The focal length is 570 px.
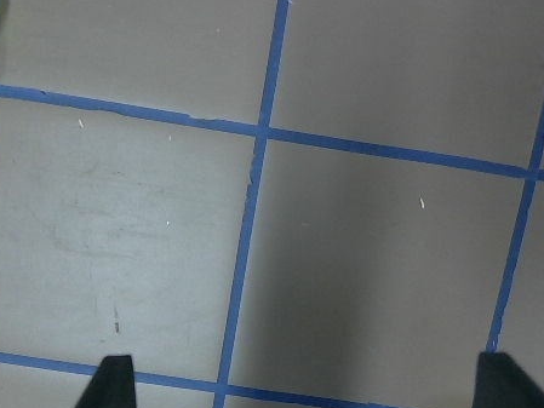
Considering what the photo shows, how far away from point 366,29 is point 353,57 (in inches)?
0.99

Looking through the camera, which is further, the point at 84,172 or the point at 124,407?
the point at 84,172

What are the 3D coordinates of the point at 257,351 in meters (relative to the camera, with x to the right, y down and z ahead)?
(-0.013, 0.135, 0.513)

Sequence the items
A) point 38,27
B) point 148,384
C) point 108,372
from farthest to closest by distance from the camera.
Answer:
point 148,384 → point 38,27 → point 108,372

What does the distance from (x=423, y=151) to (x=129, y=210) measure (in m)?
0.262

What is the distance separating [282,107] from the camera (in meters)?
0.489

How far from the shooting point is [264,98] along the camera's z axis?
488 millimetres

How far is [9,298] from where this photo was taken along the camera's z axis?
50.0cm

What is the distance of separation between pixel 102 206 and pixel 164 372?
16.1 cm

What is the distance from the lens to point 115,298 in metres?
0.504

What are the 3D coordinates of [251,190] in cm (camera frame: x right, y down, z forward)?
(-1.8, -1.2, 49.6)

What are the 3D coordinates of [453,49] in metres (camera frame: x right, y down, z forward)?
(0.154, -0.131, 0.488)

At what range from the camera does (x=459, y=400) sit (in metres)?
0.525

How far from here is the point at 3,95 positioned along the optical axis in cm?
48.0

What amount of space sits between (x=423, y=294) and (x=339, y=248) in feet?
0.288

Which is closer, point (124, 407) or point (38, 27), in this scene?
point (124, 407)

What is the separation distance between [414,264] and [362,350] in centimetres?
9.2

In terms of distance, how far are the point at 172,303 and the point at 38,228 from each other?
0.443 ft

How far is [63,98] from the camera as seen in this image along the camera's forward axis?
1.583 ft

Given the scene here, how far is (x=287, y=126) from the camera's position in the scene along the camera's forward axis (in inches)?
19.33

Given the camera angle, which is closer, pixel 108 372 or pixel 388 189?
pixel 108 372

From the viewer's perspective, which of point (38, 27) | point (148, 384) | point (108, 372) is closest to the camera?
point (108, 372)

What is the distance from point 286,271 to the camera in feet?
1.659
